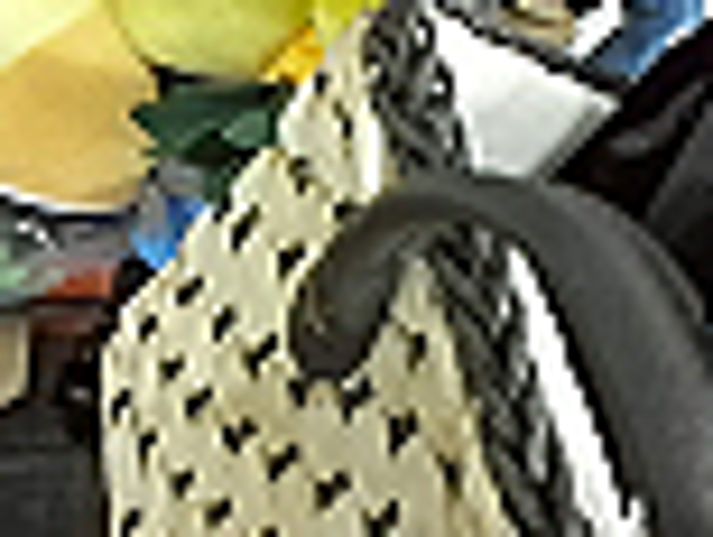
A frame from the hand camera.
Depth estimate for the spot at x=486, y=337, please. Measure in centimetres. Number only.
14.7
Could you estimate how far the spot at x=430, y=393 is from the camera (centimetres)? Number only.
15.3
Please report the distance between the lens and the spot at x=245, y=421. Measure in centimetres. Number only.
20.8
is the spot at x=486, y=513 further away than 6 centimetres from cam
Yes.
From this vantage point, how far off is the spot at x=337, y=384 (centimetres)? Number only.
17.8
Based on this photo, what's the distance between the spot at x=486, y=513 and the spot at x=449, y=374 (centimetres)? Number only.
2.6
